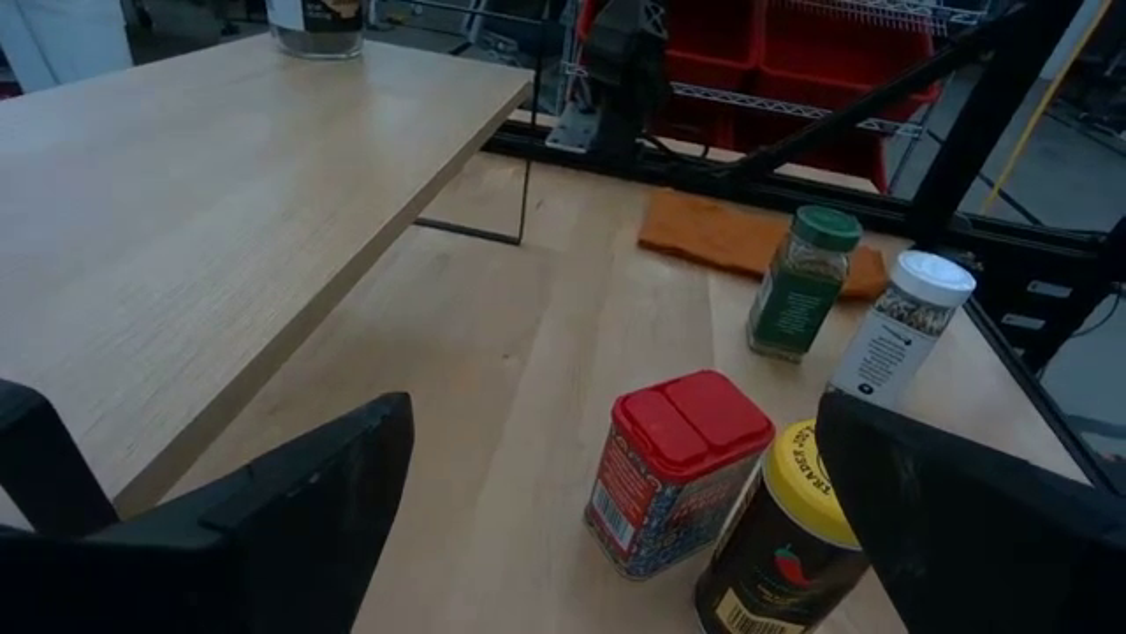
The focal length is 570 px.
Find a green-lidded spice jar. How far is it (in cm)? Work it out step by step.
Location: (803, 282)
Edges: (766, 354), (838, 211)
Size in pixels = √((838 − 766)² + (354 − 211)²) = 160 px
True size ≈ 11.3 cm
Distance = focal length × true size ÷ size in pixels = 570 × 11.3 ÷ 160 = 40.3 cm
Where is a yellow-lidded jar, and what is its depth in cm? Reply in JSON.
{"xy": [787, 566], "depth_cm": 20.4}
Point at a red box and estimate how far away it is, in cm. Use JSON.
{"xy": [831, 55], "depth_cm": 191.2}
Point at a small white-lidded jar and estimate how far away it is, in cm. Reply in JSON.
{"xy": [933, 284], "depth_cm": 32.8}
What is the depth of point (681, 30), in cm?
193.6
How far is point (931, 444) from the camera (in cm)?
8.1
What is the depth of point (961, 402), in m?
0.417
